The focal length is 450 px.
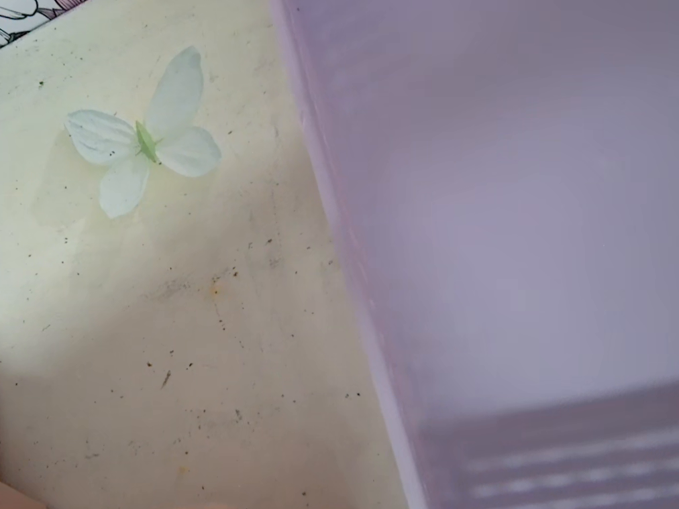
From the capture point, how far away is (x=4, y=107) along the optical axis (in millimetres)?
292

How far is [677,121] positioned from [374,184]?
13.6 centimetres

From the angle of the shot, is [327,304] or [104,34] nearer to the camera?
[327,304]

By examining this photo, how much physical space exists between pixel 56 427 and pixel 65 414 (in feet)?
0.035

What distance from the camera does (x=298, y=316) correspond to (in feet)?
0.840

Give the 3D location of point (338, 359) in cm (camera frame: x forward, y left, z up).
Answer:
(25.1, 0.2, -5.4)

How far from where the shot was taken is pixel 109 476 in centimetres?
24.7

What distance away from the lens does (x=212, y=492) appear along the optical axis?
0.243 meters

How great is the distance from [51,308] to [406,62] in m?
0.261

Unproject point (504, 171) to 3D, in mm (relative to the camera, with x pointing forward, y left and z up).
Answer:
(261, -79, 38)

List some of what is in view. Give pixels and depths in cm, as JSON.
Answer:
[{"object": "lavender perforated basket", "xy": [571, 174], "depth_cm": 25.9}]

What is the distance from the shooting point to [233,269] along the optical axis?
26.3 centimetres

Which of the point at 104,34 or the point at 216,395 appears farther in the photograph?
the point at 104,34

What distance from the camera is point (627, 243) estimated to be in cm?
25.2

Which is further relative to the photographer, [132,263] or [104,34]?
[104,34]

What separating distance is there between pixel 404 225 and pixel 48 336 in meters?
0.234

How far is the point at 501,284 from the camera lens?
252 millimetres

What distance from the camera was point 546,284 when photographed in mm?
251
